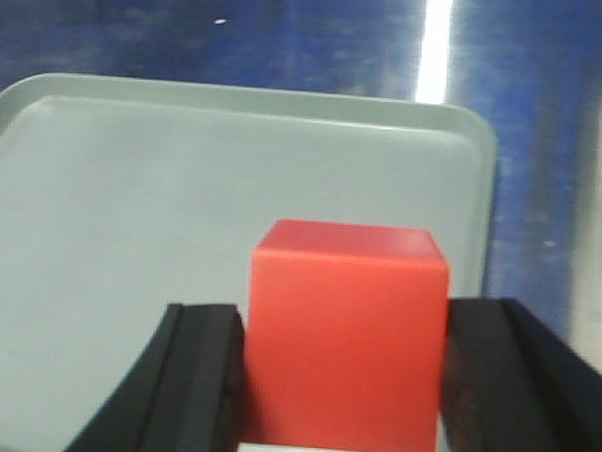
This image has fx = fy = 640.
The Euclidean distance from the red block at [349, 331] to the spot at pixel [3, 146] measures 414 mm.
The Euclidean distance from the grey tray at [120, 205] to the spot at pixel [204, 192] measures 52 mm.
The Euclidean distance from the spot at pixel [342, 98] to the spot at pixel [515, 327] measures 305 mm.
